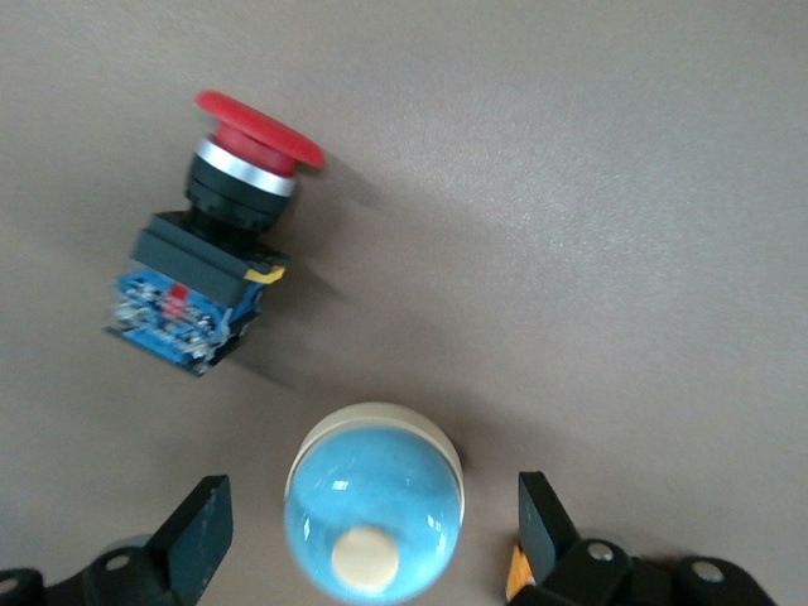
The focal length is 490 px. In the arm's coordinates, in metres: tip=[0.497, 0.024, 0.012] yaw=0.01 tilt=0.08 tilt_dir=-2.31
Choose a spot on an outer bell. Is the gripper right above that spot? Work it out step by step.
Outer bell: pixel (375, 506)
Where the gripper would land: (374, 482)
Gap right in the image ≈ 0.003 m
Gap up in the image ≈ 0.003 m
Image right, in the arm's axes = (cos(yaw), sin(yaw)) = (cos(0.01), sin(0.01)) = (1.000, 0.010)
Image up, in the arm's axes = (-sin(yaw), cos(yaw)) = (-0.010, 1.000)
Move = gap right × image right + gap up × image up = 0.003 × (1.000, 0.010) + 0.003 × (-0.010, 1.000) = (0.003, 0.003) m
Goal = tip + move = (0.497, 0.024) + (0.003, 0.003) = (0.500, 0.027) m
Distance to move = √(0.003² + 0.003²) = 0.004 m
Lined up (within 0.02 m)? 0.004 < 0.02, so yes
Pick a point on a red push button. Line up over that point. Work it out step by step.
Red push button: pixel (222, 253)
Where the gripper would land: (374, 482)
Gap right in the image ≈ -0.039 m
Gap up in the image ≈ 0.078 m
Image right, in the arm's axes = (cos(yaw), sin(yaw)) = (cos(0.01), sin(0.01)) = (1.000, 0.010)
Image up, in the arm's axes = (-sin(yaw), cos(yaw)) = (-0.010, 1.000)
Move = gap right × image right + gap up × image up = -0.039 × (1.000, 0.010) + 0.078 × (-0.010, 1.000) = (-0.040, 0.078) m
Goal = tip + move = (0.497, 0.024) + (-0.040, 0.078) = (0.457, 0.102) m
Distance to move = √((-0.040)² + 0.078²) = 0.088 m
Lined up before moving (within 0.02 m)? 0.088 ≥ 0.02, so no
